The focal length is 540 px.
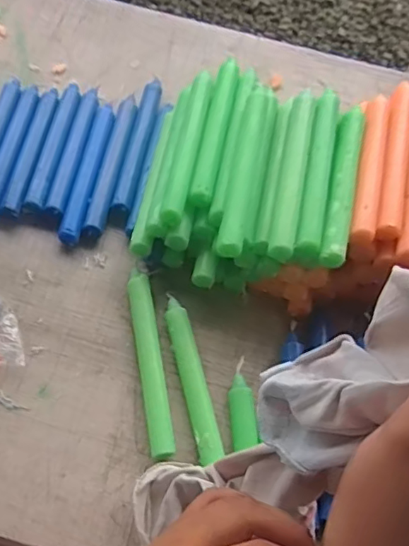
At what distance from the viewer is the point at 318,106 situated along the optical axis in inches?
20.39

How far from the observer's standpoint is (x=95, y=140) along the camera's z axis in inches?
21.59

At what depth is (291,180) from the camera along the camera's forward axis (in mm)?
474

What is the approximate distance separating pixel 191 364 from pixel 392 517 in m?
0.226

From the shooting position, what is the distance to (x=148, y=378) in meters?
0.425

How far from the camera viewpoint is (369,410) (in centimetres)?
26.3

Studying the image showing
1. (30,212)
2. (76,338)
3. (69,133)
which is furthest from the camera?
(69,133)

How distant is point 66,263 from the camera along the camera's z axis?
0.485m

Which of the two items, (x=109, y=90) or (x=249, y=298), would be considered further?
(x=109, y=90)

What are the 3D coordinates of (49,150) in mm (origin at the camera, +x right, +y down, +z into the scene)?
(-150, -110, 531)

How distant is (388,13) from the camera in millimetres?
1906

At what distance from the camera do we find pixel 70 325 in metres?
0.454

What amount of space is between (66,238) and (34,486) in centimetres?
22.1

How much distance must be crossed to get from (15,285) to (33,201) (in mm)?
83

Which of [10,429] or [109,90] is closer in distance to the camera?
[10,429]

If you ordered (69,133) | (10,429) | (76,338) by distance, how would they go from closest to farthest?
(10,429) < (76,338) < (69,133)

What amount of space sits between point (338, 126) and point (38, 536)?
1.361 feet

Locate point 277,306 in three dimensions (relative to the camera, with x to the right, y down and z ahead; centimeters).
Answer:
(6.1, 3.4, 49.4)

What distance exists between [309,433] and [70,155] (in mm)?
363

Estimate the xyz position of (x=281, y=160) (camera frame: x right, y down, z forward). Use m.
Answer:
(0.058, -0.085, 0.496)

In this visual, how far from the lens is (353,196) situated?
47.1 centimetres

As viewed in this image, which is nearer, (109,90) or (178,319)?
(178,319)

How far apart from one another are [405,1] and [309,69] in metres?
1.449
